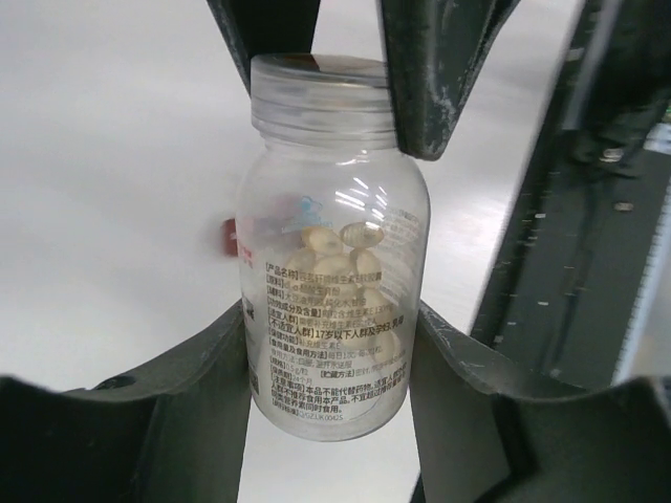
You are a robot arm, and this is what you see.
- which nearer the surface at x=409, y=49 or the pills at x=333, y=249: the surface at x=409, y=49
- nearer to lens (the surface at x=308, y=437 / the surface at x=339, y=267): the surface at x=339, y=267
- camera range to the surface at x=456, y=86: 8 cm
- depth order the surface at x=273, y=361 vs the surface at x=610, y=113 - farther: the surface at x=610, y=113
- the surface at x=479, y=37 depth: 8 cm
